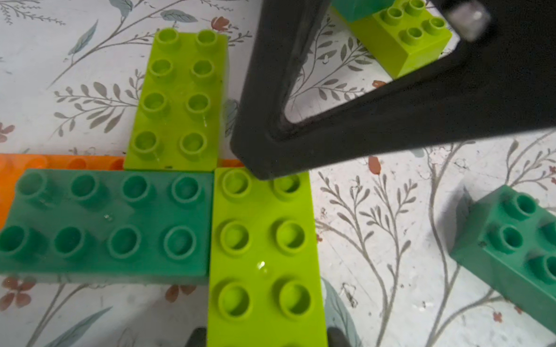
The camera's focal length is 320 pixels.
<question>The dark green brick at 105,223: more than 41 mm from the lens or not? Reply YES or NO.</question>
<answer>YES</answer>
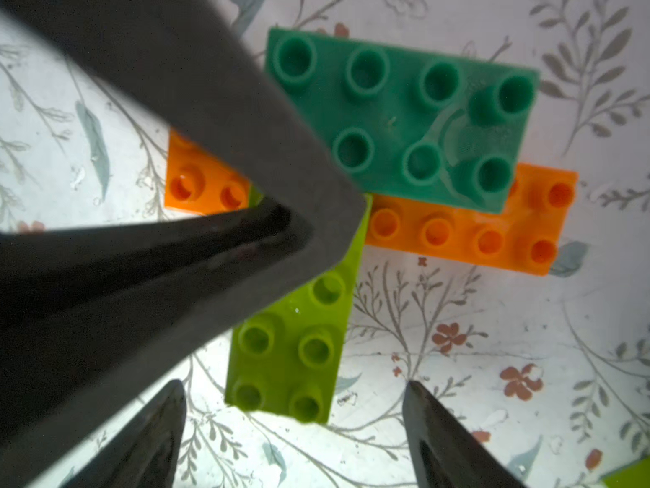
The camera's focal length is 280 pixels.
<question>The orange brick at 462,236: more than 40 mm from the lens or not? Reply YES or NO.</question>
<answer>YES</answer>
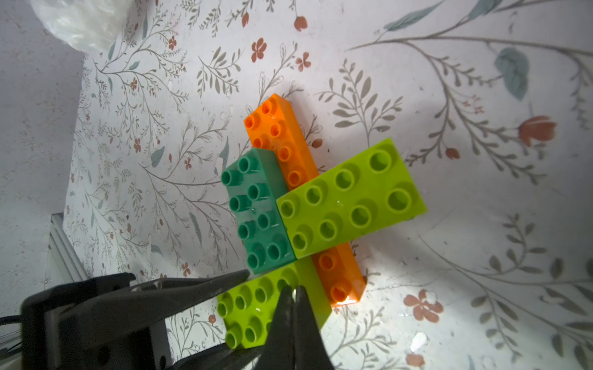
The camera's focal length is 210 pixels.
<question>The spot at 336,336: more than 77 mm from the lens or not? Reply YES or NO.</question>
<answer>YES</answer>
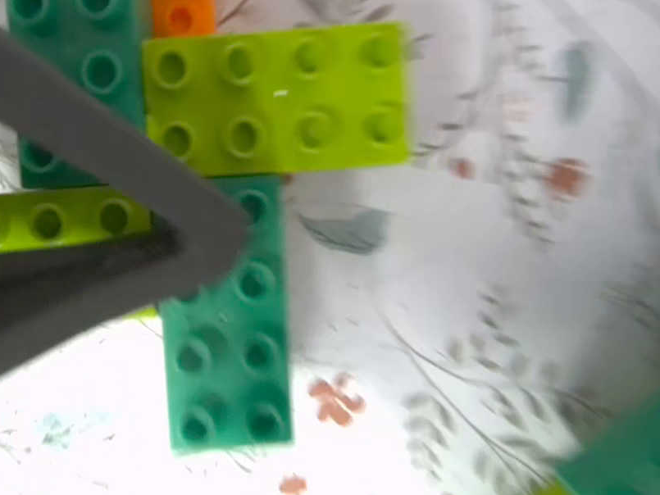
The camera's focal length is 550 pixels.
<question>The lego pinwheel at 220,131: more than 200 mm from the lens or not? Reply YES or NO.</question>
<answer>NO</answer>
